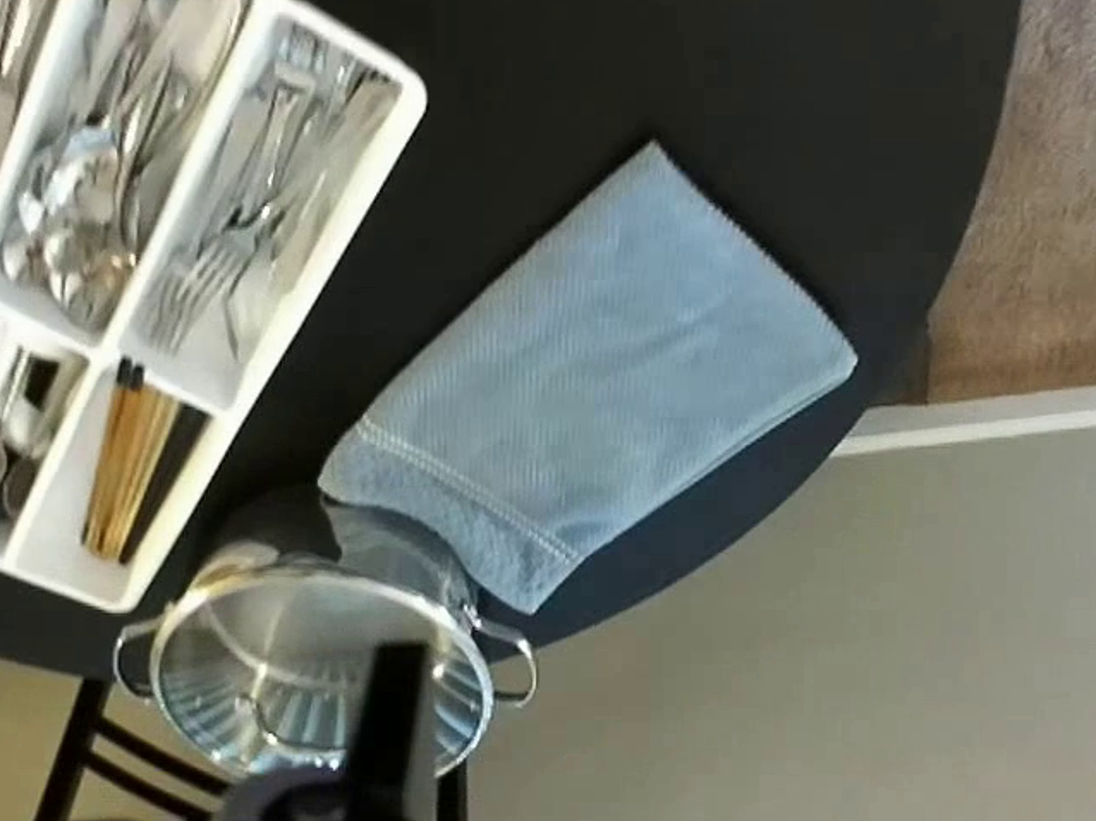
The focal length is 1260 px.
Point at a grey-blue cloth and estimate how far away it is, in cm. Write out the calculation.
Pixel: (643, 347)
Edges: (443, 537), (758, 248)
Span in the image = √((758 − 443)² + (537 − 248)²) = 427 px
Actual span ≈ 30.9 cm
Depth = focal length × actual span ÷ span in the image = 1260 × 30.9 ÷ 427 = 91.2 cm
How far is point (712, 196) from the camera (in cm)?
78.6
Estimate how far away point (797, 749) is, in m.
1.395
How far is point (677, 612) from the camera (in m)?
1.590
